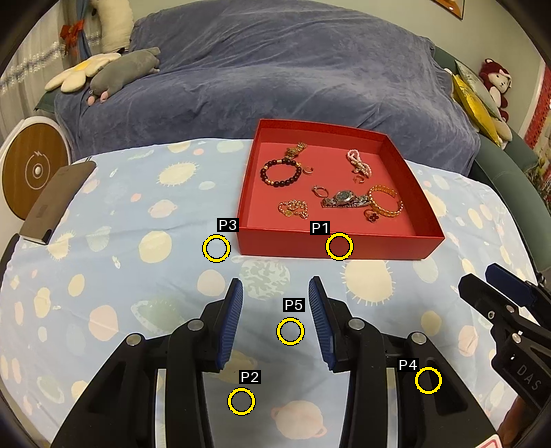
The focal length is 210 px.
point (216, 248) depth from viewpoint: 23.3 centimeters
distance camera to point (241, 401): 14.1 centimeters
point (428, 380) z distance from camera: 4.3 centimeters
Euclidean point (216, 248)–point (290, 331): 12.0 centimeters
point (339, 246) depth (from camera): 21.1 centimeters
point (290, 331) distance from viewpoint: 18.5 centimeters
